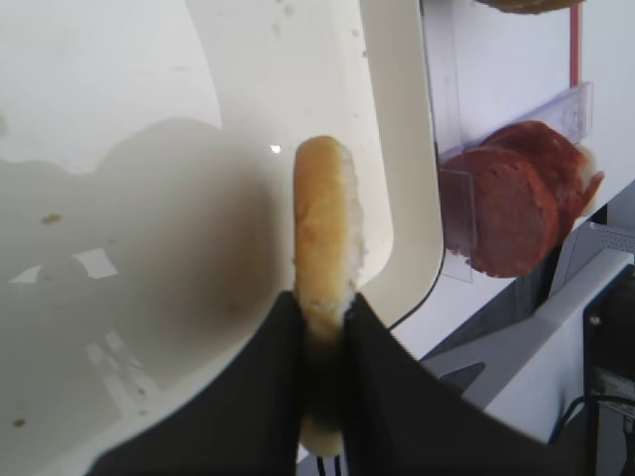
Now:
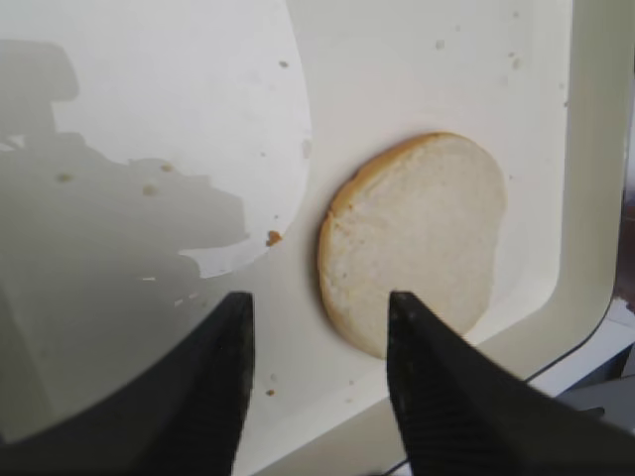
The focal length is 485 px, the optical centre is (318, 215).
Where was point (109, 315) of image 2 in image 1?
out of view
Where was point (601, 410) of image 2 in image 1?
[482, 364]
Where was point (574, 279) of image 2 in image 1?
[406, 240]
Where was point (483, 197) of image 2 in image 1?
[275, 163]
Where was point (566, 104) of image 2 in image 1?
[364, 54]
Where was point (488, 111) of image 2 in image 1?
[263, 65]
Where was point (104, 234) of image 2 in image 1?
out of view
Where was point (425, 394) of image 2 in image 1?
on the gripper
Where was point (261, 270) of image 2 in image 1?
out of view
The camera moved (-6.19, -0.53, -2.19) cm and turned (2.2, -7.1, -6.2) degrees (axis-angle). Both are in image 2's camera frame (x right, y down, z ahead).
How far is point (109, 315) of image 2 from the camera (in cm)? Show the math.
In image 1: out of view, so can't triangulate
Estimated depth ≈ 14.3 cm
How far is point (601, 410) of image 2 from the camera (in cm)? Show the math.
In image 1: (482, 364)
Lens distortion: small
Corrected for the turn = (482, 364) rotated by (-2.2, 7.1, 6.2) degrees = (535, 414)
Shift in x = 535 - 601 = -66 px
Pixels from centre = 535 - 318 = 217 px
Depth = (focal length * move right - pixels from centre * move ahead) / shift = (485 * (-6.19) - 217 * (-2.19)) / (-66) = (-3002.15 - (-475.23)) / (-66) = -2526.92 / (-66) = 38.3 cm
